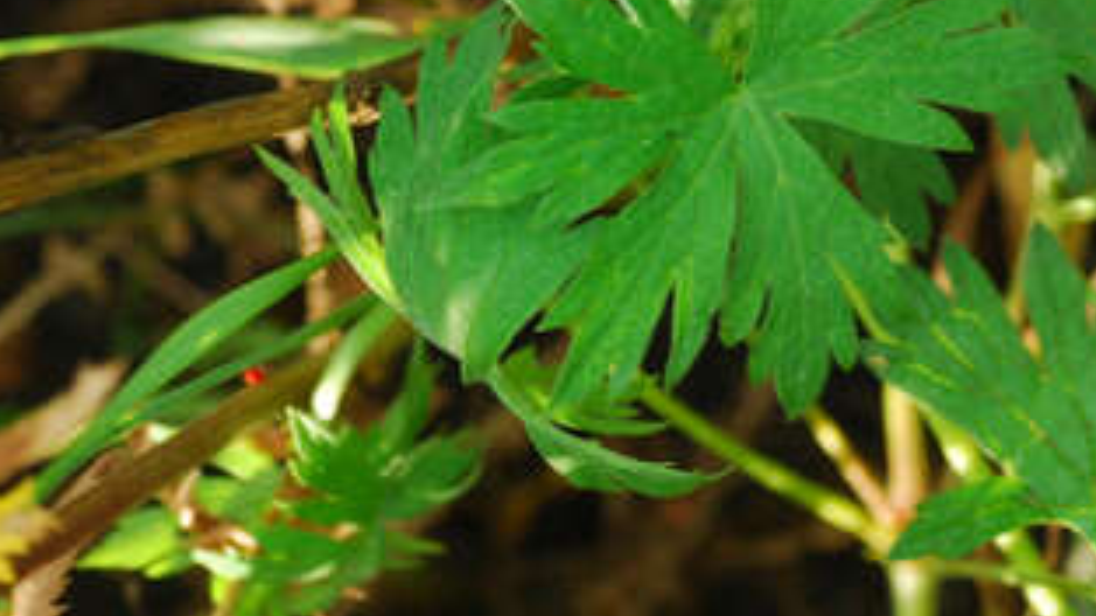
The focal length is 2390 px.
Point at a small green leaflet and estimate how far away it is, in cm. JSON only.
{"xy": [744, 134], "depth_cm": 27.7}
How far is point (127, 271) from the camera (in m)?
0.431
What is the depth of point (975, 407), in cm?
30.7
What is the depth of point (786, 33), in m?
0.277
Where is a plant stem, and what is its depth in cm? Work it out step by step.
Position in the image: (772, 474)
Endpoints: (642, 393), (891, 544)
Apparent span = √((891 − 642)² + (544 − 393)²) = 291 px
Physical span ≈ 4.1 cm
Distance = focal length × physical span ÷ apparent span = 2390 × 4.1 ÷ 291 = 33.7 cm
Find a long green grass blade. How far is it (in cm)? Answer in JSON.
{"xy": [183, 43], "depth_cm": 32.6}
